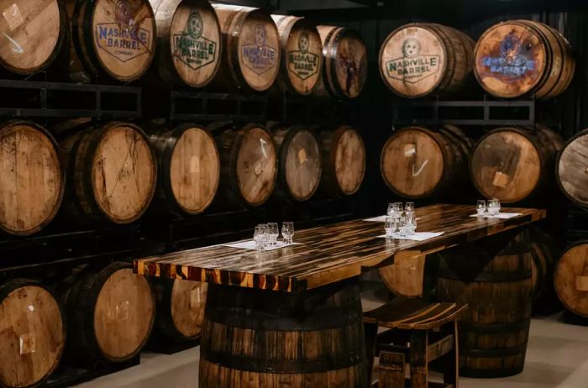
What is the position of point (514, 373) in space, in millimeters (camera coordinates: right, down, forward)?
(1540, 1252, 6180)

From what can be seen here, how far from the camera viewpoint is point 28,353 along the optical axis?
5.46 m

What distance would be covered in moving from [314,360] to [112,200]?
256 centimetres

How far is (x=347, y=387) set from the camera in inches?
158

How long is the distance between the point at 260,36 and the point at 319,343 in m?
3.98

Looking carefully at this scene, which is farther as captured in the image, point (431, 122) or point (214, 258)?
point (431, 122)

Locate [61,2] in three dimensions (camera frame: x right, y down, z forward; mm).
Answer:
(-1450, -1193, 5523)

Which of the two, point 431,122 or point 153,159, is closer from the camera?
point 153,159

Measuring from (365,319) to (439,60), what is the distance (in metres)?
4.15

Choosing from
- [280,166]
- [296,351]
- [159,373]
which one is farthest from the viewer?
[280,166]

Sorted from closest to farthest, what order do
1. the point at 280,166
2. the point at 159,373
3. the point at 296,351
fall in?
the point at 296,351 → the point at 159,373 → the point at 280,166

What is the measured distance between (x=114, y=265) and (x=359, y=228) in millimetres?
1735

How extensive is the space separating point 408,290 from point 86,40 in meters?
4.00

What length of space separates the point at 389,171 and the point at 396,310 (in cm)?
364

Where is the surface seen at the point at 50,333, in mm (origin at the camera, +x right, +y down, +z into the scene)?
(-1541, 887, 5609)

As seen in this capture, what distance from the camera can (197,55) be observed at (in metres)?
6.72

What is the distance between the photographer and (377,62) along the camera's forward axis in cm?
998

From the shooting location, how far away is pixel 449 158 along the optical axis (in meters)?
8.41

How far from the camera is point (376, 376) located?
6.23 meters

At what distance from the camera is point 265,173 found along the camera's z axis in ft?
24.5

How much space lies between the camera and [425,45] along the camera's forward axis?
839cm

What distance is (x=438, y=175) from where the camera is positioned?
838 cm

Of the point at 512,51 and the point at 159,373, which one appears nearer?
the point at 159,373
